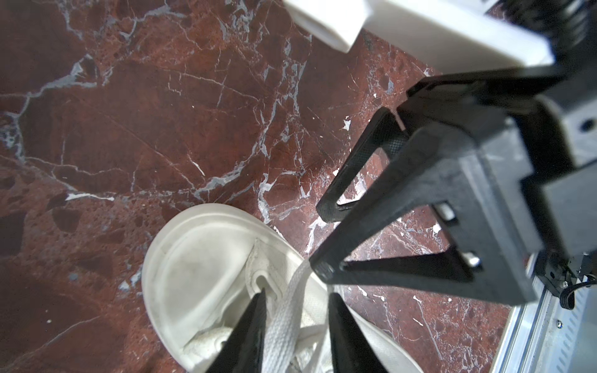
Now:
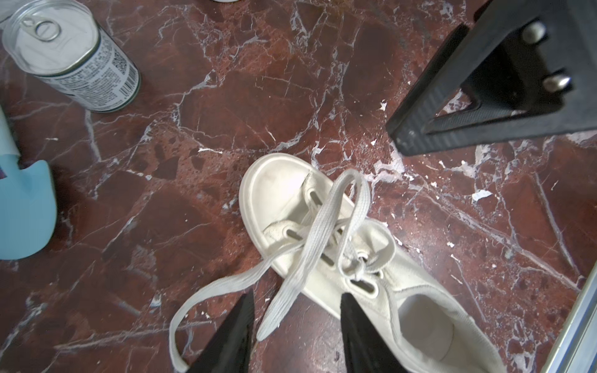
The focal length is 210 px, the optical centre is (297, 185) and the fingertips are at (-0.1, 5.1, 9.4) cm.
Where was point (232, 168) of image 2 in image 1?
[133, 224]
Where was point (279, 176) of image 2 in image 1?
[207, 260]
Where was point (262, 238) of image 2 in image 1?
[183, 356]
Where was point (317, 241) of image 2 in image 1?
[267, 371]
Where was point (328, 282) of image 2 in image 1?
out of view
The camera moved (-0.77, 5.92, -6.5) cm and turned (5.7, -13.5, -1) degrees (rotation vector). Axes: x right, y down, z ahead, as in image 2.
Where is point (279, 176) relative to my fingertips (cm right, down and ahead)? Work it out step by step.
Match in image 1: (207, 260)
Lens distortion: small
Corrected for the turn = (207, 260) rotated by (-5.7, 13.5, 1) degrees = (257, 277)
Shift in y = 277 - 176 = 101 px
Pixels from centre = 277 - 185 = 92 px
Depth = (focal length * move down - pixels from centre * move ahead) / shift = (210 * 5.92 - 92 * (-6.5)) / 101 = (1243.2 - (-598)) / 101 = 1841.2 / 101 = 18.2 cm
Right of the camera = (x - centre x) * depth / focal length = (279 - 297) * 18.2 / 210 = -1.6 cm
Down from the camera = (y - centre y) * depth / focal length = (176 - 185) * 18.2 / 210 = -0.8 cm
From the fingertips = (right, down, depth) - fingertips = (-1.6, -0.8, 18.2) - (-0.1, 5.1, 9.4) = (-1.5, -5.9, 8.8) cm
Would closing now pinch that exact spot? no
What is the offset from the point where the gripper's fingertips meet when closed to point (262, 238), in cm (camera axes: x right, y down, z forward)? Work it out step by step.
Match in image 1: (183, 356)
Lens distortion: small
Corrected for the turn = (183, 356) rotated by (-5.7, 13.5, 1) degrees = (231, 373)
Shift in y = 373 - 238 = 135 px
Pixels from centre = 373 - 185 = 188 px
Depth = (focal length * move down - pixels from centre * move ahead) / shift = (210 * 5.92 - 188 * (-6.5)) / 135 = (1243.2 - (-1222)) / 135 = 2465.2 / 135 = 18.3 cm
Right of the camera: about -3.0 cm
Down from the camera: about 4.3 cm
From the fingertips = (right, down, depth) - fingertips = (-3.0, 4.3, 18.3) - (-0.1, 5.1, 9.4) = (-2.9, -0.8, 8.9) cm
Would closing now pinch that exact spot? no
